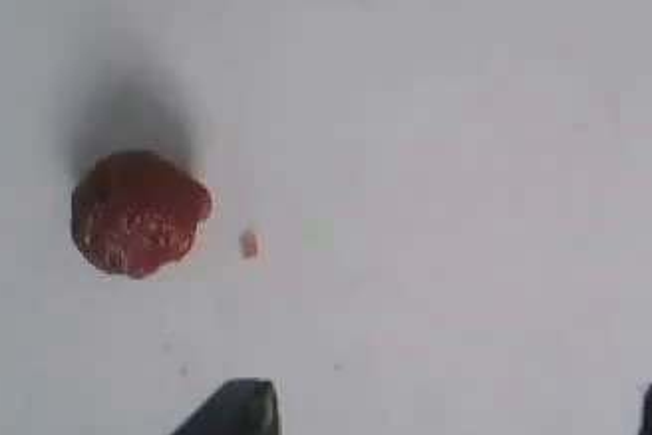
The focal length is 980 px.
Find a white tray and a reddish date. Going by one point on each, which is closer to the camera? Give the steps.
White tray: pixel (507, 24), depth ≈ 21.2 cm
Reddish date: pixel (140, 209), depth ≈ 18.4 cm
Comparison: 18.4 < 21.2
Closer to the camera: reddish date
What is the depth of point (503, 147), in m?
0.211
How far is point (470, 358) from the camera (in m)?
0.207
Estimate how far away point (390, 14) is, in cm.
21.0
